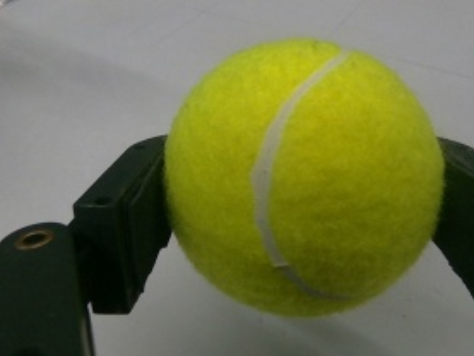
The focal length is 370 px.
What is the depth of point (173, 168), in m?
0.064
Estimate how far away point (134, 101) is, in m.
0.244
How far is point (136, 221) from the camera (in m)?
0.067
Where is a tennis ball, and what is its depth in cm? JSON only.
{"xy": [303, 158], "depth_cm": 5.3}
